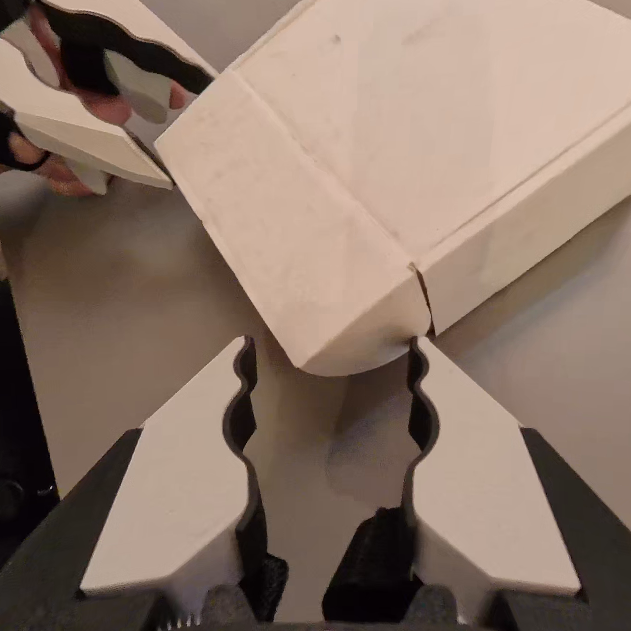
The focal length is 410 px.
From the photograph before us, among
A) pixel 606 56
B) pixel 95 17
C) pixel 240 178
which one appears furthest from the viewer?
pixel 95 17

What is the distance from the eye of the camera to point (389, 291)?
5.11 inches

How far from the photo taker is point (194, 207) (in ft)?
0.60

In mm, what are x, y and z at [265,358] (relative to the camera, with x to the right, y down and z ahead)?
(-25, 23, 202)

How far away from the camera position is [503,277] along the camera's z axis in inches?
6.34

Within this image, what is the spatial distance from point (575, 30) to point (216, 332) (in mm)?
187

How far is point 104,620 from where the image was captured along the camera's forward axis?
0.05 metres

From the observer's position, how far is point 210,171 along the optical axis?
18.7cm

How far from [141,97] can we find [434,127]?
185mm

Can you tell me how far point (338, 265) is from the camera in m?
0.14

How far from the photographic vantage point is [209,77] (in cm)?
22.3

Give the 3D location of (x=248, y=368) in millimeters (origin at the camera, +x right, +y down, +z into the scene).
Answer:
(-20, 17, 124)

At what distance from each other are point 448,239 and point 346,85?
0.09 m

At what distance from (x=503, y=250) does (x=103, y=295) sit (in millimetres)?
232

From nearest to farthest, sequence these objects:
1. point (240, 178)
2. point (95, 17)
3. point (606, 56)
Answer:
1. point (606, 56)
2. point (240, 178)
3. point (95, 17)

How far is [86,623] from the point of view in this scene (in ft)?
0.17

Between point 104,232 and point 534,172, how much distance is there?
0.26m

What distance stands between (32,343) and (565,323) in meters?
0.30

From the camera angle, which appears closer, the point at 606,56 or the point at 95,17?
the point at 606,56

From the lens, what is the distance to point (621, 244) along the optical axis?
0.16 meters

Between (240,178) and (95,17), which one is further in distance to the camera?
(95,17)

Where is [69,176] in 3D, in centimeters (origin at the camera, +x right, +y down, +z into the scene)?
(-15.2, -8.3, 27.6)
